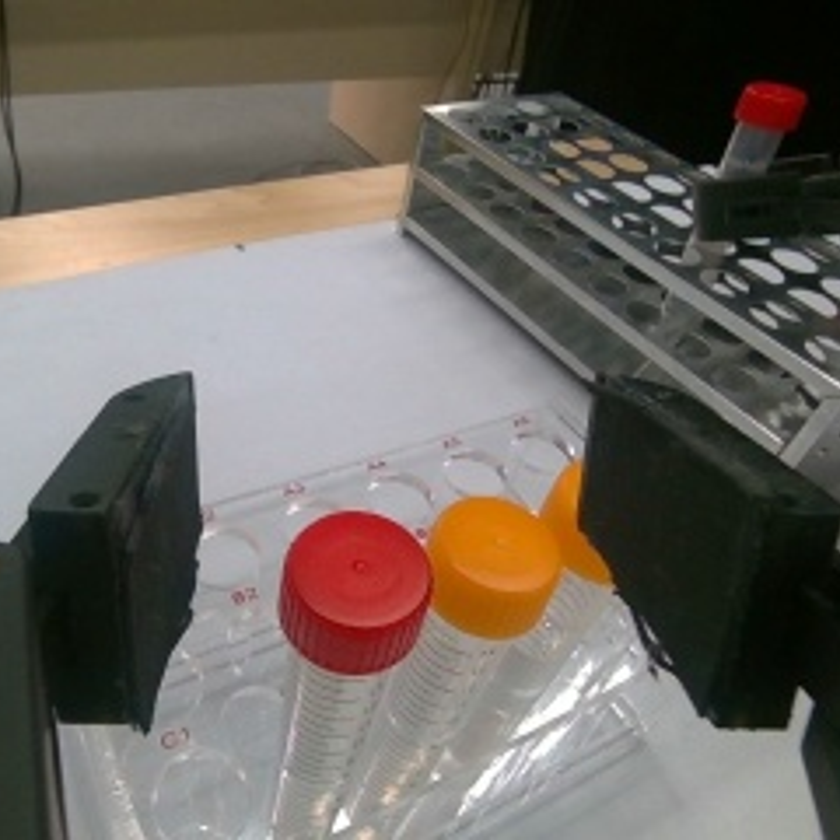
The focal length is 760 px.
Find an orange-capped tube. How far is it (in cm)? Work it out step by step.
Pixel: (491, 565)
Opposite edges: (497, 498), (497, 638)
Apparent span = 638 - 498 = 140 px
Physical span: about 2.2 cm
Depth = focal length * physical span / apparent span = 760 * 2.2 / 140 = 11.9 cm
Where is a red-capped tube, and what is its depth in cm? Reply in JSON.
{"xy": [355, 589], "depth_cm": 10.0}
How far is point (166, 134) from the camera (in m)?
2.178
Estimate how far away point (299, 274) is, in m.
0.395
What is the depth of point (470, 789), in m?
0.208
